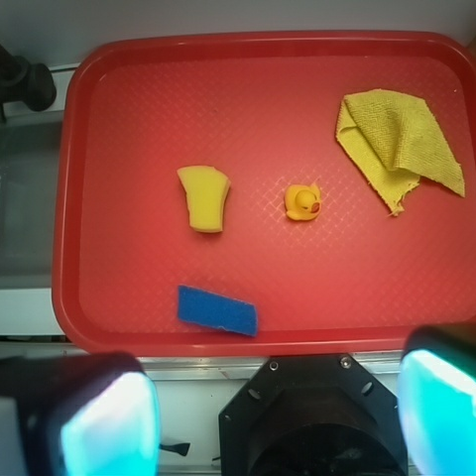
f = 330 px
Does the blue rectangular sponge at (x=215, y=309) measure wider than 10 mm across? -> yes
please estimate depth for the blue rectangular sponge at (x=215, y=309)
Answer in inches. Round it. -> roughly 11 in
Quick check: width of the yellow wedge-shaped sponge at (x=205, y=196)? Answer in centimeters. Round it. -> roughly 3 cm
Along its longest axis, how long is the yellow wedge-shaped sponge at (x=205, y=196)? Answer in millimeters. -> roughly 58 mm
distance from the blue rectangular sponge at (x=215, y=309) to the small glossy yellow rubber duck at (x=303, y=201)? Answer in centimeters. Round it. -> roughly 12 cm
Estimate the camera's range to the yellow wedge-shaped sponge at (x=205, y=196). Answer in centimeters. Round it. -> roughly 27 cm
